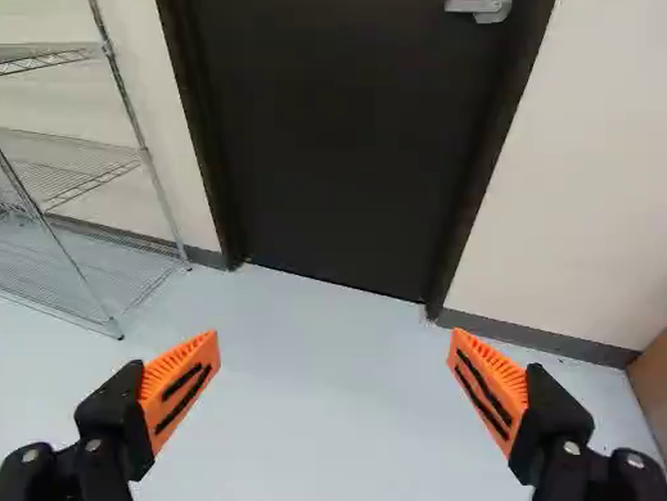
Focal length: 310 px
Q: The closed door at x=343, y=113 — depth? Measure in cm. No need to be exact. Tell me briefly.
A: Somewhere near 95 centimeters.
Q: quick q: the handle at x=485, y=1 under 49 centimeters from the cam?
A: No.
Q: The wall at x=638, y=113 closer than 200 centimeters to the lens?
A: Yes.
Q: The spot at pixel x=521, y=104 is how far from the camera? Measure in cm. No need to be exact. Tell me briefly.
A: That's 76 centimeters.
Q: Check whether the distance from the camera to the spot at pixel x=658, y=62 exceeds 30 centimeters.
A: Yes.
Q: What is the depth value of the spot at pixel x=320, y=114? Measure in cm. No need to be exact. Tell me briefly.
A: I'd say 98 centimeters.
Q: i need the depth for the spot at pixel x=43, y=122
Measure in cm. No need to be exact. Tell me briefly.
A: I'd estimate 124 centimeters.
